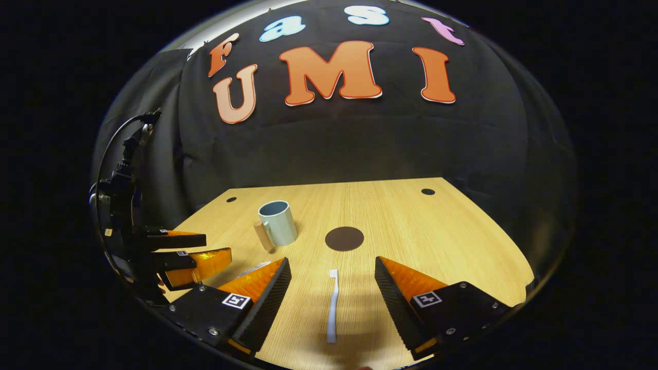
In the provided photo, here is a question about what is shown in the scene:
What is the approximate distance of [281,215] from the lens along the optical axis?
0.330m

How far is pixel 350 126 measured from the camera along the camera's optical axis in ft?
1.799

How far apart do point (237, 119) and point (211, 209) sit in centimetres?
46.6

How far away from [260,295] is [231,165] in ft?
2.745

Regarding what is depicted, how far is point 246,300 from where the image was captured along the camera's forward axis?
0.223 feet

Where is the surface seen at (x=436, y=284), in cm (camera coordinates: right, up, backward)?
(7.4, -6.4, -8.2)

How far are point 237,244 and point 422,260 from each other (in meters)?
0.427

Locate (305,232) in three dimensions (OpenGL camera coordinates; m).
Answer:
(-0.050, -0.085, -0.405)

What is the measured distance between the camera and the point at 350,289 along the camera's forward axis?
0.238 meters

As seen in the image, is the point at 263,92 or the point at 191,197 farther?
the point at 191,197

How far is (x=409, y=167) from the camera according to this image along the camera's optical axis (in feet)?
1.940

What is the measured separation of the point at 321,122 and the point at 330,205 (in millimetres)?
346

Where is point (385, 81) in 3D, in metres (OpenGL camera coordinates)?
(0.206, 0.465, -0.418)

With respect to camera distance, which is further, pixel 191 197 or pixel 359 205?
pixel 191 197

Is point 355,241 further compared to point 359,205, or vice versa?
point 359,205

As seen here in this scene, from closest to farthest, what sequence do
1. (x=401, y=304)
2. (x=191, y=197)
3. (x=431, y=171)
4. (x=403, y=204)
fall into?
(x=401, y=304) < (x=403, y=204) < (x=431, y=171) < (x=191, y=197)

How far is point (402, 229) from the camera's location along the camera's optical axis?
0.357m

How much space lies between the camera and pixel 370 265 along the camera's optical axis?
28.2 centimetres

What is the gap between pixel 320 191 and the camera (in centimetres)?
62.0

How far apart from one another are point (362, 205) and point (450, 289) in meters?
0.424

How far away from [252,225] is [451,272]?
517mm

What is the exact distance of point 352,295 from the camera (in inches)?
8.88

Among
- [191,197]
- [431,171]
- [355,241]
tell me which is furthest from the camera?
[191,197]
